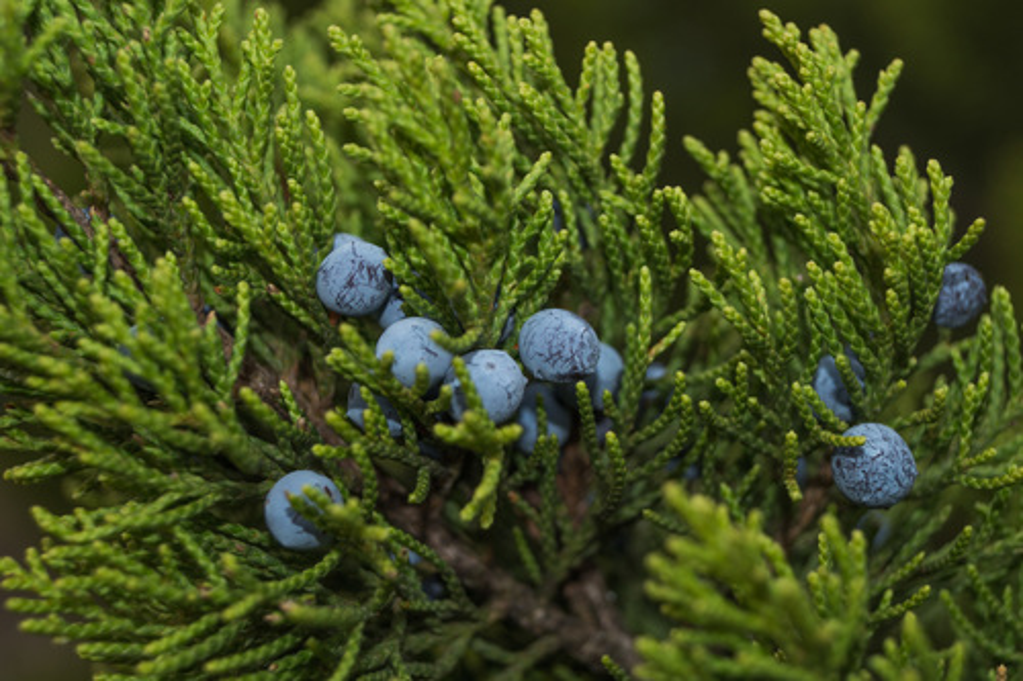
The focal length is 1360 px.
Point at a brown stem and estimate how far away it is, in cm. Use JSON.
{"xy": [526, 604], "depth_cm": 13.4}
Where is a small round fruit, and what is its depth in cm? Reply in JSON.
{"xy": [874, 467], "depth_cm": 11.6}
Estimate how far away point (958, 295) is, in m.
0.130
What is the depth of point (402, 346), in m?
0.112
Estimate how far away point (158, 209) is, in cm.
12.0
